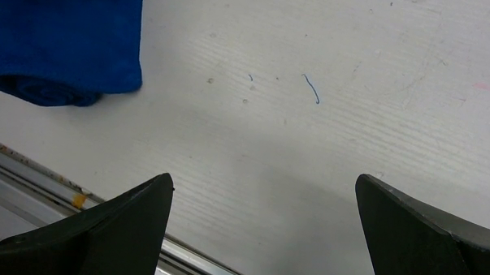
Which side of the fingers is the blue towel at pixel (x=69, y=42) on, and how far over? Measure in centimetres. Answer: 13.1 centimeters to the left.
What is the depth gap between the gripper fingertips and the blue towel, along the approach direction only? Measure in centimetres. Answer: 10.7 centimeters.
